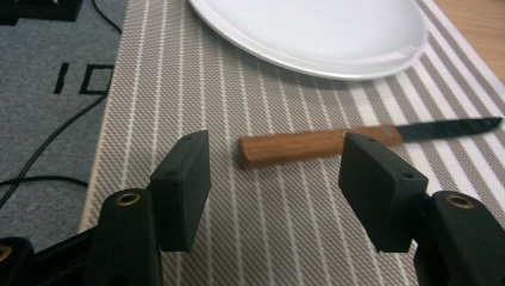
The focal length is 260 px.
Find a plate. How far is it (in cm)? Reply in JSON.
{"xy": [348, 39], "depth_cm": 20.7}
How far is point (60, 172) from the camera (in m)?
0.739
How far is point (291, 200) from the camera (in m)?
0.129
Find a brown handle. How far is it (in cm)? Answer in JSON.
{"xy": [268, 150], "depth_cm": 12.9}
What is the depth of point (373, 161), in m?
0.080
